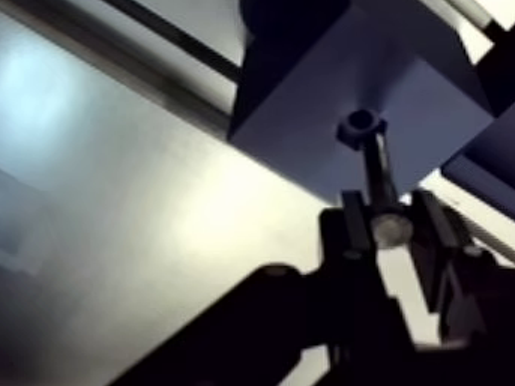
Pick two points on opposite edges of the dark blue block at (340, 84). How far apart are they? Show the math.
True size: about 11.0 cm
Opposite edges: (242, 3), (438, 166)
Size in the image = sqrt((438 - 242)^2 + (166 - 3)^2) = 255 px
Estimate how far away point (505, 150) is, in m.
0.299
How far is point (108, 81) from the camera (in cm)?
27.5
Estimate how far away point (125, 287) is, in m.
0.385
